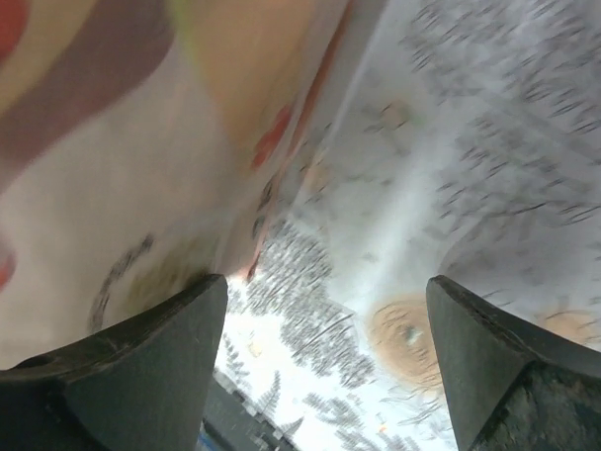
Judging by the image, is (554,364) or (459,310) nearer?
(554,364)

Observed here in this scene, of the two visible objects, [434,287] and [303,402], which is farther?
[303,402]

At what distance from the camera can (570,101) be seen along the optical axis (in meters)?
0.113

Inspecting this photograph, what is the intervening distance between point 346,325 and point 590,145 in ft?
0.374

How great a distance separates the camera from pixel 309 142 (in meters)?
0.165

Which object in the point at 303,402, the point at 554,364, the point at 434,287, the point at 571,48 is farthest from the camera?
the point at 303,402

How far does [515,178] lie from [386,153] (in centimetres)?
4.3

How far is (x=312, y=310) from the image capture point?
0.631 ft

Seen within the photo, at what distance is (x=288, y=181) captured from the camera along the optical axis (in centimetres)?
17.7

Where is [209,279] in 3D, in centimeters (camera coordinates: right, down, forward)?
(-2.9, 1.7, 13.8)

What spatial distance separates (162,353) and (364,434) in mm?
139

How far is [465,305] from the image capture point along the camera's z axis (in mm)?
108

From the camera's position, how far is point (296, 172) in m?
0.174

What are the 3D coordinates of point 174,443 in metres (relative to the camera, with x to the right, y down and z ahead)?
(-0.030, 0.052, 0.102)

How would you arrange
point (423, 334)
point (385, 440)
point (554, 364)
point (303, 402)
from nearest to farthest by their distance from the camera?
point (554, 364)
point (423, 334)
point (385, 440)
point (303, 402)

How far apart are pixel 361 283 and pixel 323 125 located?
0.064 m

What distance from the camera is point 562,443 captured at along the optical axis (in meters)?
0.061

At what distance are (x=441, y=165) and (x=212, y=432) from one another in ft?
0.744

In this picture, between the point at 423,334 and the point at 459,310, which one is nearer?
the point at 459,310

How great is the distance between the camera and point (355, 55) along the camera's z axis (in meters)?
0.143

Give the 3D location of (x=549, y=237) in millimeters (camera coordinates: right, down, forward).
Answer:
(77, 4, 126)

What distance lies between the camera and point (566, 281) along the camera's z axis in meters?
0.127

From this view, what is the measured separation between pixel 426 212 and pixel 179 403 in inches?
3.82
